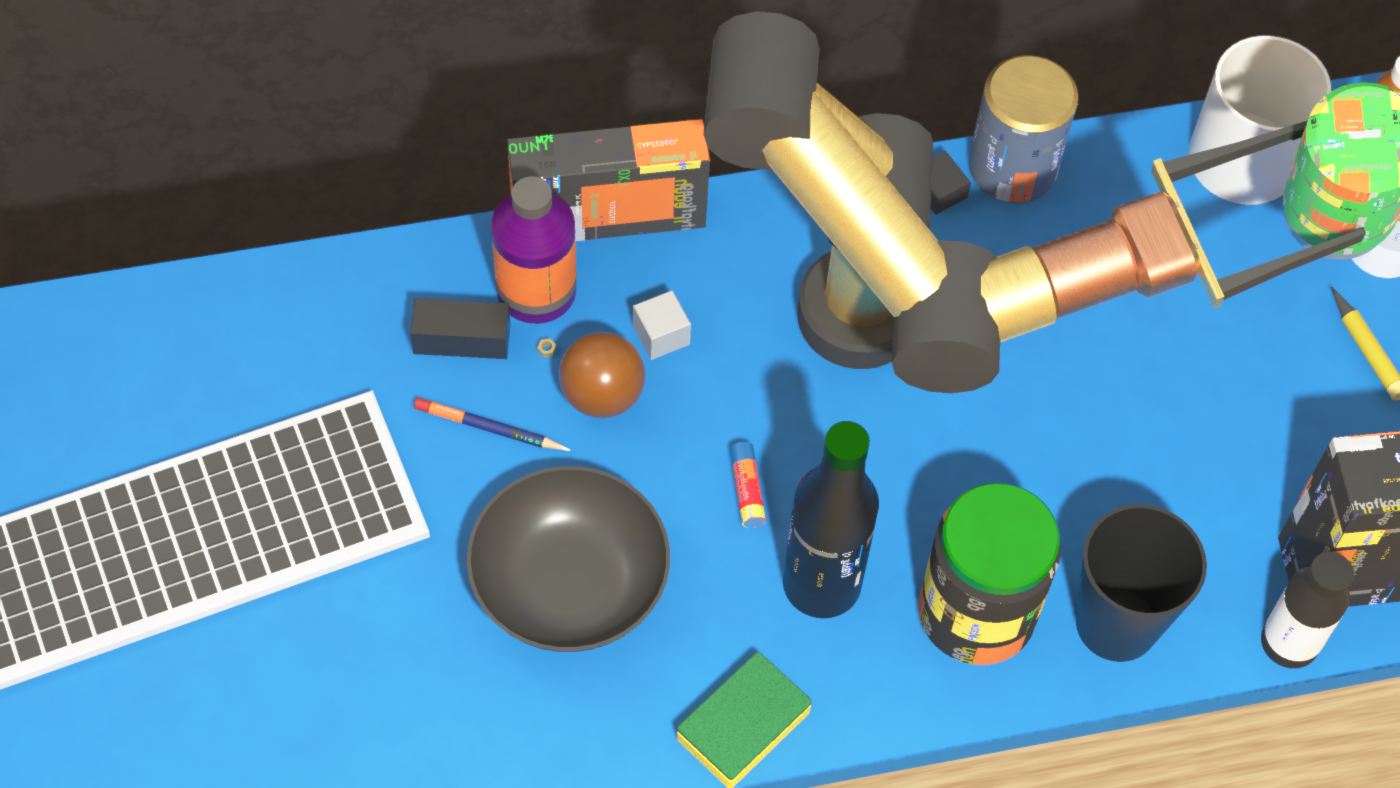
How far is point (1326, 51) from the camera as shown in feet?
8.899

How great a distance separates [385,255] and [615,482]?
0.292 metres

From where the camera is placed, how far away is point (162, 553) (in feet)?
6.136

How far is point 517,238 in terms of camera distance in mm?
1903

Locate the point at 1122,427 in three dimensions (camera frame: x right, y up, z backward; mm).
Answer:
(330, -26, -1966)

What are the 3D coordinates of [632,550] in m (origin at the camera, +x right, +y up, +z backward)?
(-0.051, -0.118, -1.891)

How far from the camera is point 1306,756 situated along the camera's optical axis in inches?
99.31

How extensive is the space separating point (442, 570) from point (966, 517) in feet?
1.319

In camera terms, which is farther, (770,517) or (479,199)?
(479,199)

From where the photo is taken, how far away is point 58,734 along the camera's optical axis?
1.818 meters

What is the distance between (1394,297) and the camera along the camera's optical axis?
6.662ft

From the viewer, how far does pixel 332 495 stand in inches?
74.71

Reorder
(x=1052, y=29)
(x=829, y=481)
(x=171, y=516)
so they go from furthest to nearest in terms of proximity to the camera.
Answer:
(x=1052, y=29) → (x=171, y=516) → (x=829, y=481)

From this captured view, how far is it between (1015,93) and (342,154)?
2.628 feet

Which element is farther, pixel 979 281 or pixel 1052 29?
pixel 1052 29

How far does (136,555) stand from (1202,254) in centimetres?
80.8

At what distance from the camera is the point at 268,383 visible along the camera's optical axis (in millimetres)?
1961
